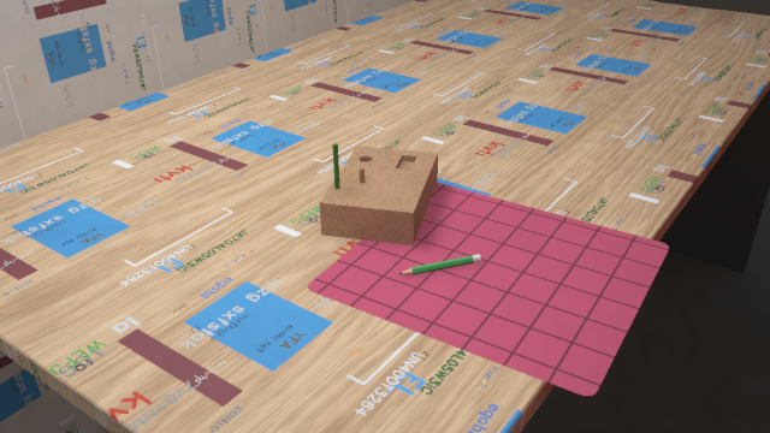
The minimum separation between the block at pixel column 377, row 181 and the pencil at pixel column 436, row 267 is 2in.
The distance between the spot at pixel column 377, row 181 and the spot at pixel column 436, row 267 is 7in.
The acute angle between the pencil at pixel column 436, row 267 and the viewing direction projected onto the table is 73°.
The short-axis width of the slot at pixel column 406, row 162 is 1in.
